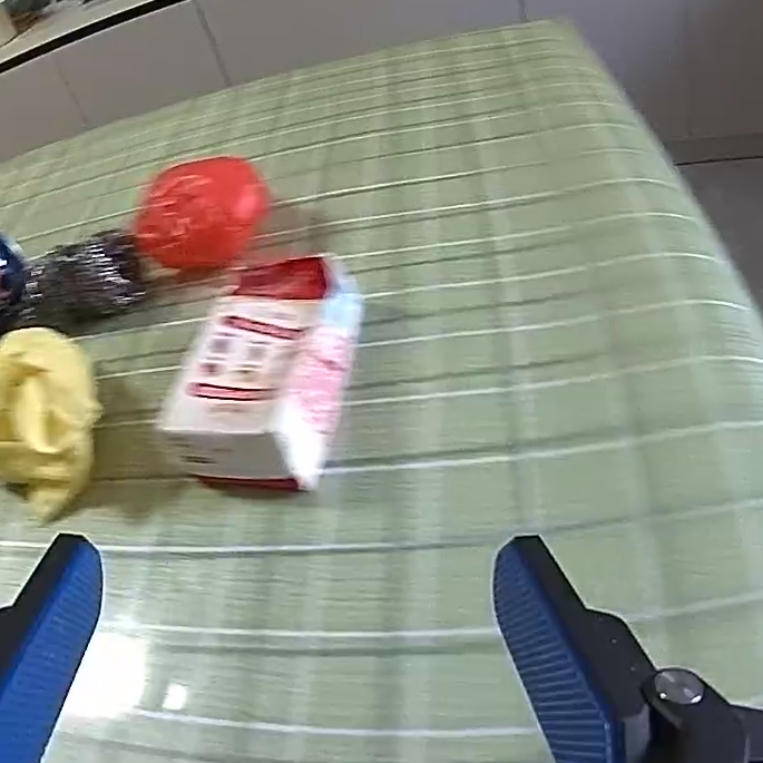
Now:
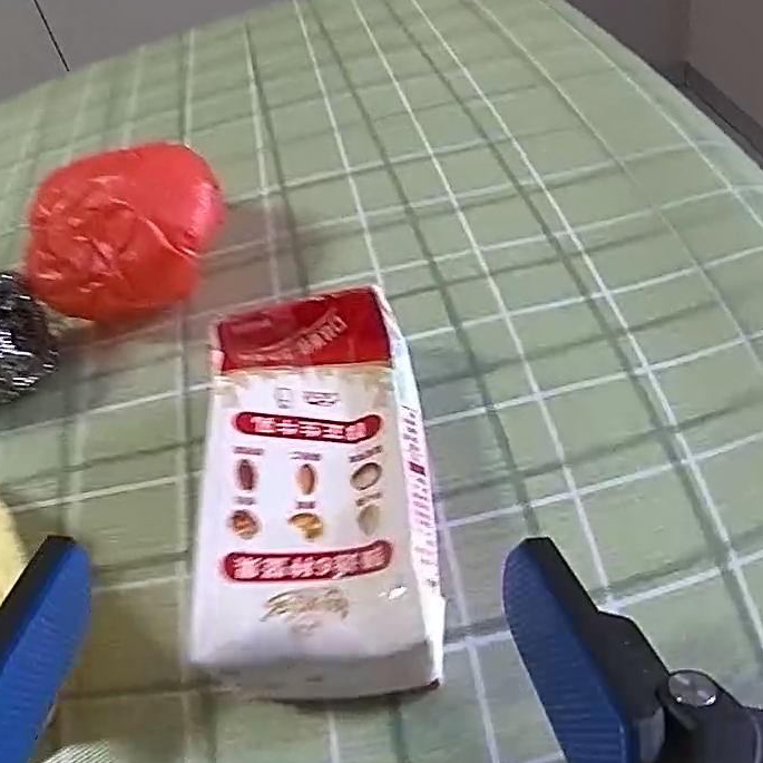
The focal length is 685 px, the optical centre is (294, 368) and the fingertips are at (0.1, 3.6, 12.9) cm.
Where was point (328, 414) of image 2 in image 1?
[282, 324]
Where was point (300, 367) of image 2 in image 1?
[277, 298]
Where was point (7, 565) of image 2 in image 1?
[83, 387]
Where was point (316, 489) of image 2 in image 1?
[260, 359]
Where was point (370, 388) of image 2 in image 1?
[312, 312]
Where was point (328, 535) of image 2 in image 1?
[256, 381]
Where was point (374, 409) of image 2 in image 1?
[310, 323]
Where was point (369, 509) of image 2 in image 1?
[283, 372]
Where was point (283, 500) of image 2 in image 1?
[238, 362]
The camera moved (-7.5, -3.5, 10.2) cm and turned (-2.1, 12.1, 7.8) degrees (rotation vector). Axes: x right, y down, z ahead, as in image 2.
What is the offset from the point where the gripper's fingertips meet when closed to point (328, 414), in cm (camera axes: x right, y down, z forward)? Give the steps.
Match in image 1: (282, 324)
Lens distortion: small
Corrected for the turn = (282, 324) rotated by (2.1, -12.1, -7.8) degrees = (127, 309)
Shift in x = 127 - 328 = -201 px
Pixels from centre = 127 - 294 = -167 px
Depth = (focal length × move right - pixels from centre × move ahead) / shift = (685 × (-7.5) - (-167) × 10.2) / (-201) = (-5137.5 - (-1703.4)) / (-201) = -3434.1 / (-201) = 17.1 cm
Right of the camera = (x - centre x) × depth / focal length = (328 - 294) × 17.1 / 685 = 0.8 cm
Down from the camera = (y - centre y) × depth / focal length = (414 - 368) × 17.1 / 685 = 1.1 cm
Offset = (right, down, depth) - fingertips = (0.8, 1.1, 17.1) - (0.1, 3.6, 12.9) = (0.7, -2.5, 4.2) cm
Between the fingers? no
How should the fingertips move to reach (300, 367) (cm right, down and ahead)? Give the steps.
Match in image 1: (277, 298)
Lens distortion: small
Corrected for the turn = (277, 298) rotated by (2.1, -12.1, -7.8) degrees = (118, 283)
Shift in x = 118 - 300 = -182 px
Pixels from centre = 118 - 294 = -176 px
Depth = (focal length × move right - pixels from centre × move ahead) / shift = (685 × (-7.5) - (-176) × 10.2) / (-182) = (-5137.5 - (-1795.2)) / (-182) = -3342.3 / (-182) = 18.4 cm
Right of the camera = (x - centre x) × depth / focal length = (300 - 294) × 18.4 / 685 = 0.2 cm
Down from the camera = (y - centre y) × depth / focal length = (367 - 368) × 18.4 / 685 = 0.0 cm
Offset = (right, down, depth) - fingertips = (0.2, 0.0, 18.4) - (0.1, 3.6, 12.9) = (0.1, -3.6, 5.5) cm
Between the fingers? no
